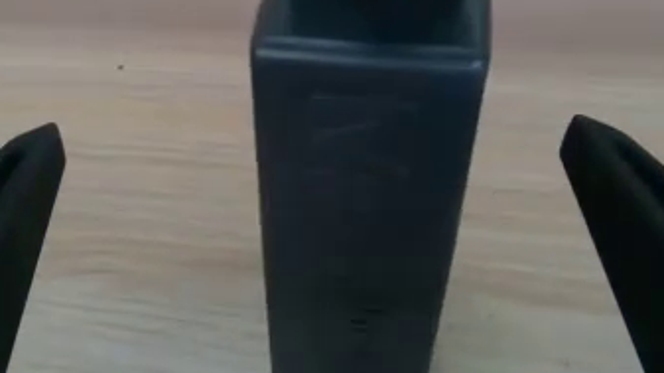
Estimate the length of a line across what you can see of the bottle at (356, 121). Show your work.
Real size ≈ 3.4 cm
Edges: (256, 118), (476, 126)
Size in the image = √((476 − 256)² + (126 − 118)²) = 220 px
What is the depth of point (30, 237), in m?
0.104
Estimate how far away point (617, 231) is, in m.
0.103
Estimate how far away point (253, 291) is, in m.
0.213
